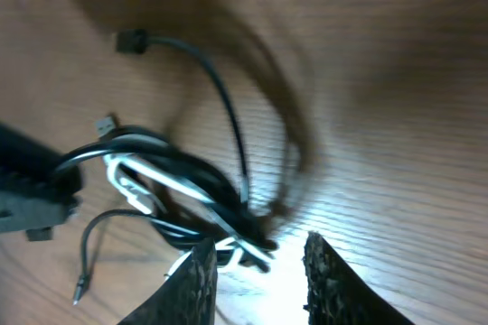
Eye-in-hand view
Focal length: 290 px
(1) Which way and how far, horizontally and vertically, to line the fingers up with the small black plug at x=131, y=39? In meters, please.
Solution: Slide 0.083 m to the left and 0.065 m up.
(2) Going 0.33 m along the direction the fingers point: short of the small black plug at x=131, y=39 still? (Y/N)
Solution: N
